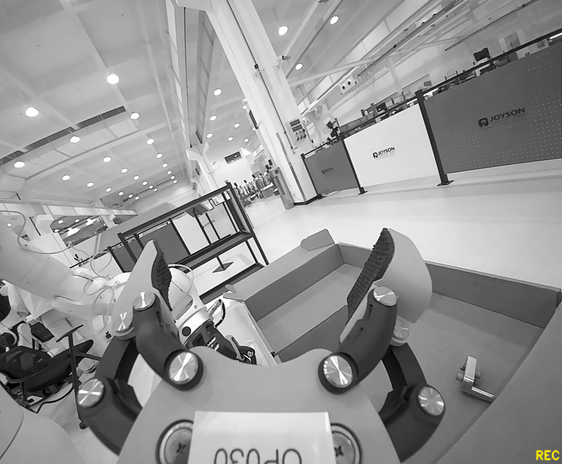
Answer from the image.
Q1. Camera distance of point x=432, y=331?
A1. ~318 mm

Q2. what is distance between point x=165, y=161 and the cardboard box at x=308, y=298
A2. ~6685 mm

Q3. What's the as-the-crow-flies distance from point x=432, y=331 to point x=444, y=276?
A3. ~102 mm

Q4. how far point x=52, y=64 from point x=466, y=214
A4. ~5221 mm

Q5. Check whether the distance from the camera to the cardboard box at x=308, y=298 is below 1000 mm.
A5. Yes

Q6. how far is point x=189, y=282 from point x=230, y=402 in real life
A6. ~387 mm

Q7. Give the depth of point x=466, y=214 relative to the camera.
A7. ~1775 mm

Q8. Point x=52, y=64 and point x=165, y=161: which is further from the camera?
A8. Point x=165, y=161

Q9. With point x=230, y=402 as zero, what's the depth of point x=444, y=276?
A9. ~307 mm

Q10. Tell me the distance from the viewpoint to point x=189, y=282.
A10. ~406 mm

